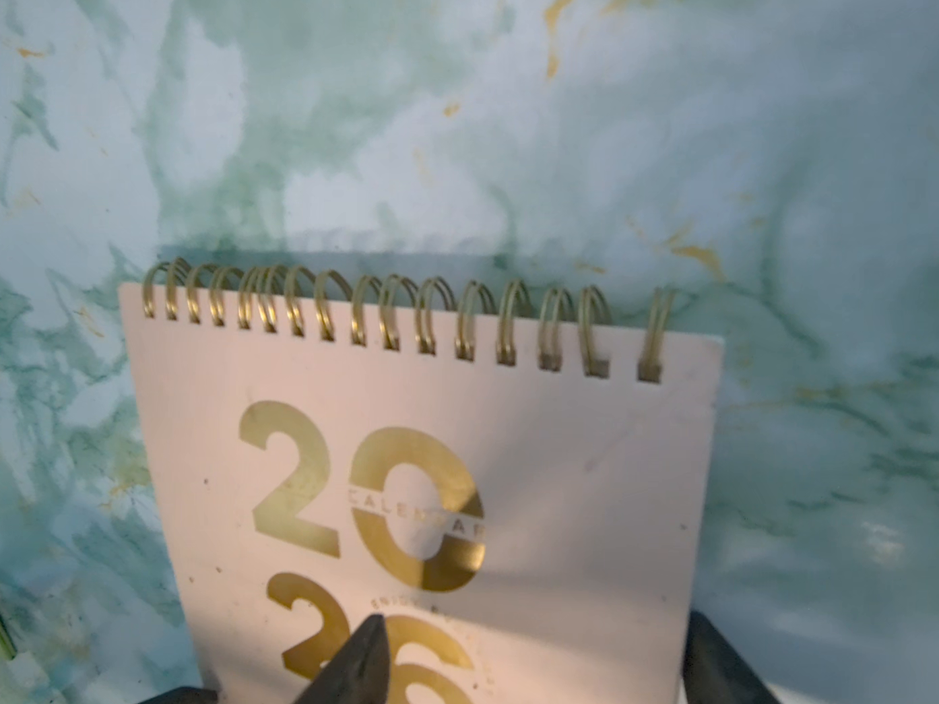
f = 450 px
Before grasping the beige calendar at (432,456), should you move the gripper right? No.
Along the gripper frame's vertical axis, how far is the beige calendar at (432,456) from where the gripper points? 3.2 cm up.
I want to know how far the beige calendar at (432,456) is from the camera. 9.6 cm.
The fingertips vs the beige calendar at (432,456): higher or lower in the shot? Lower.
